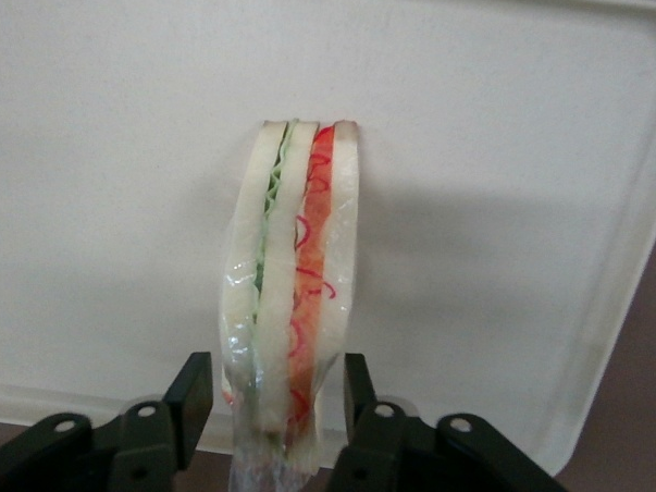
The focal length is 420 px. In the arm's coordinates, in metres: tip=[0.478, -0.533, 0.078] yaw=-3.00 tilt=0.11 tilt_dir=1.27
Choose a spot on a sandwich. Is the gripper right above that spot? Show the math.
Sandwich: at (292, 263)
Going straight down, the gripper lands at: (279, 371)
Offset right in the picture ≈ 0.006 m
Offset up in the picture ≈ 0.042 m
Picture right, in the arm's axes = (cos(yaw), sin(yaw)) = (cos(-3.00), sin(-3.00)) = (-0.990, -0.141)
Picture up, in the arm's axes = (-sin(yaw), cos(yaw)) = (0.141, -0.990)
Move = offset right × picture right + offset up × picture up = 0.006 × (-0.990, -0.141) + 0.042 × (0.141, -0.990) = (0.000, -0.042) m
Goal = tip + move = (0.478, -0.533) + (0.000, -0.042) = (0.478, -0.575) m
Length of the move = √(0.000² + (-0.042)²) = 0.042 m
Lined up (within 0.02 m)? 0.042 ≥ 0.02, so no
